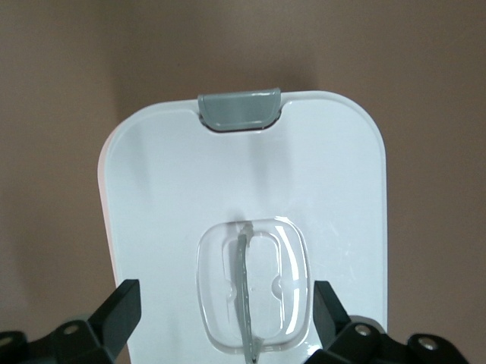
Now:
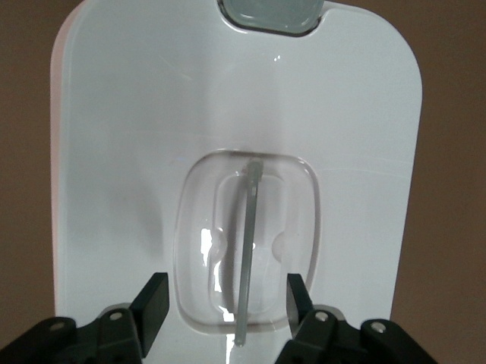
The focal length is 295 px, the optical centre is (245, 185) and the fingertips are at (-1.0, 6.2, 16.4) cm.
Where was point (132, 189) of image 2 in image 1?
[162, 258]
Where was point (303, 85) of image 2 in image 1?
[275, 163]
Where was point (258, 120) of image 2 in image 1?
[245, 196]
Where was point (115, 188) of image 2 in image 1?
[150, 258]
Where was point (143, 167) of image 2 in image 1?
[167, 241]
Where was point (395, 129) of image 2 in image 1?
[361, 184]
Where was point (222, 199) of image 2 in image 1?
[228, 257]
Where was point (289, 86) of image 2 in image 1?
[265, 167]
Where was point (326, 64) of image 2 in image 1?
[292, 143]
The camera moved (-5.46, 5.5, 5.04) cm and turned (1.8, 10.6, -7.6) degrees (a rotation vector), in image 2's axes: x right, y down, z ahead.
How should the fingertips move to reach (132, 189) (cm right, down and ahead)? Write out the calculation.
Same point in image 1: (162, 258)
Lens distortion: small
Corrected for the turn = (162, 258) rotated by (-1.8, -10.6, 7.6) degrees = (88, 258)
Shift in y = 258 - 189 = 69 px
Pixels from centre = 258 - 185 = 73 px
Depth = (focal length × move down - pixels from centre × move ahead) / shift = (295 × 5.5 - 73 × 5.04) / 69 = (1622.5 - 367.92) / 69 = 1254.58 / 69 = 18.2 cm
Right of the camera = (x - centre x) × depth / focal length = (132 - 245) × 18.2 / 295 = -7.0 cm
Down from the camera = (y - centre y) × depth / focal length = (189 - 185) × 18.2 / 295 = 0.2 cm
From the fingertips = (right, down, depth) - fingertips = (-7.0, 0.2, 18.2) - (-1.0, 6.2, 16.4) = (-6.0, -6.0, 1.8) cm
Between the fingers? no
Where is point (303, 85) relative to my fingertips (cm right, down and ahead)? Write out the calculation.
Same point in image 1: (275, 163)
Lens distortion: small
Corrected for the turn = (275, 163) rotated by (-1.8, -10.6, 7.6) degrees = (222, 173)
Shift in y = 173 - 85 = 88 px
Pixels from centre = 173 - 185 = -12 px
Depth = (focal length × move down - pixels from centre × move ahead) / shift = (295 × 5.5 - (-12) × 5.04) / 88 = (1622.5 - (-60.48)) / 88 = 1682.98 / 88 = 19.1 cm
Right of the camera = (x - centre x) × depth / focal length = (303 - 245) × 19.1 / 295 = 3.8 cm
Down from the camera = (y - centre y) × depth / focal length = (85 - 185) × 19.1 / 295 = -6.5 cm
From the fingertips = (right, down, depth) - fingertips = (3.8, -6.5, 19.1) - (-1.0, 6.2, 16.4) = (4.8, -12.7, 2.7) cm
Between the fingers? no
